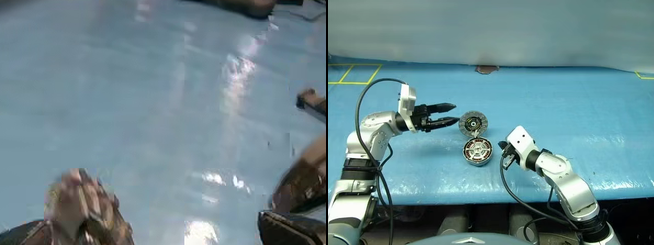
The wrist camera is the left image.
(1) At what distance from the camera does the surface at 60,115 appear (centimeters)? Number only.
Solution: 38.6
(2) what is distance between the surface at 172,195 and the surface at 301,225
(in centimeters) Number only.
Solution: 23.1
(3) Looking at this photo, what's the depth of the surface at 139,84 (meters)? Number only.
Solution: 0.473
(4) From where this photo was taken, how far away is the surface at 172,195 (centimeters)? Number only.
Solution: 31.7
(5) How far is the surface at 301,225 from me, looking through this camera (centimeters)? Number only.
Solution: 9.0
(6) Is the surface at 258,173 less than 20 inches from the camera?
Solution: yep
